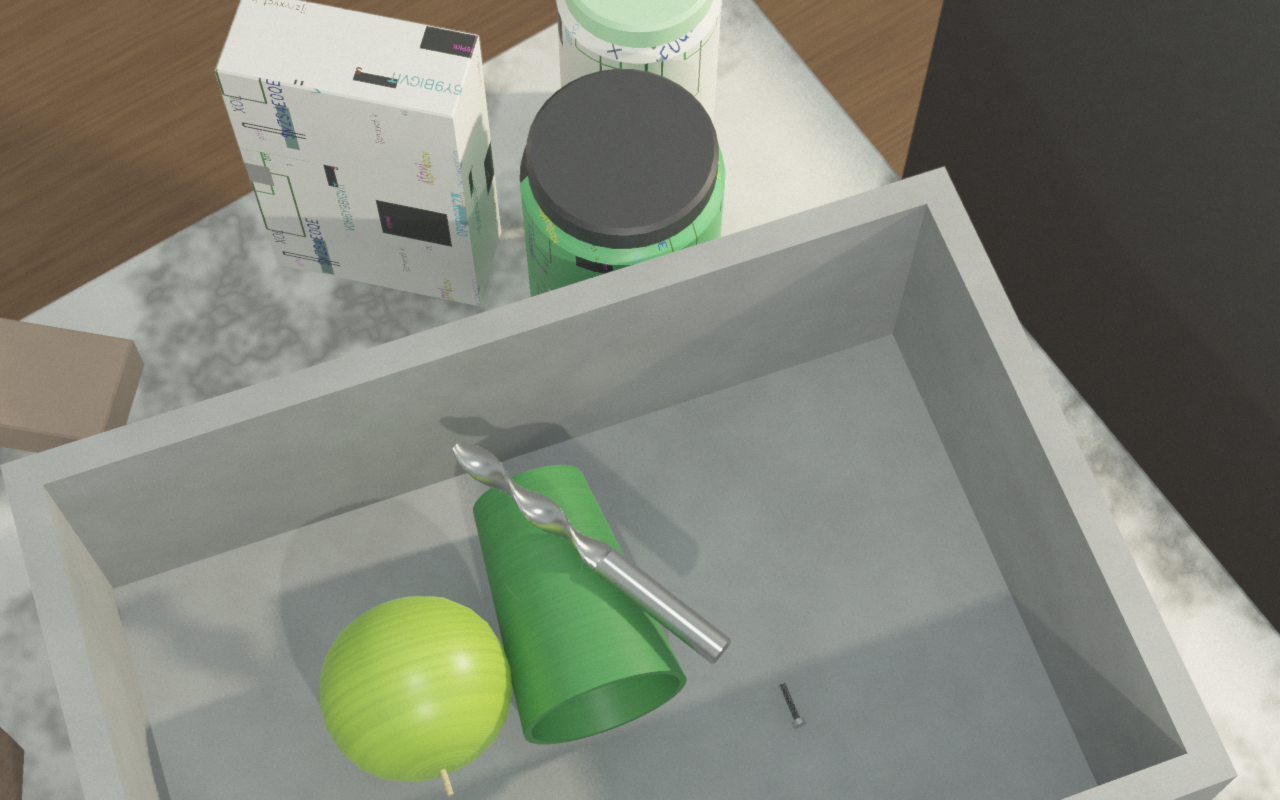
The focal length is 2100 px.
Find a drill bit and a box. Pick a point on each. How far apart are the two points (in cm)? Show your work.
Drill bit: pixel (599, 556), depth ≈ 81.6 cm
Box: pixel (365, 145), depth ≈ 82.8 cm
Difference in the image plane ≈ 18.6 cm
Depth difference = 82.8 - 81.6 = 1.2 cm
Total distance = √(difference in the image plane² + depth difference²) = √(18.6² + 1.2²) = 18.6 cm
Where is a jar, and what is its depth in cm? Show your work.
Position in the image: (617, 177)
Opposite edges: (521, 197), (716, 136)
Size in the image = √((716 - 521)² + (197 - 136)²) = 204 px
Actual size ≈ 8.1 cm
Distance = focal length · actual size / size in the image = 2100 · 8.1 / 204 = 83.4 cm
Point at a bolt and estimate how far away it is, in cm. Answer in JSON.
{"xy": [792, 707], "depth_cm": 85.7}
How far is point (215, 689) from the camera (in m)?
0.863
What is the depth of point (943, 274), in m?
0.833
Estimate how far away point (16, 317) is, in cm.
190.2
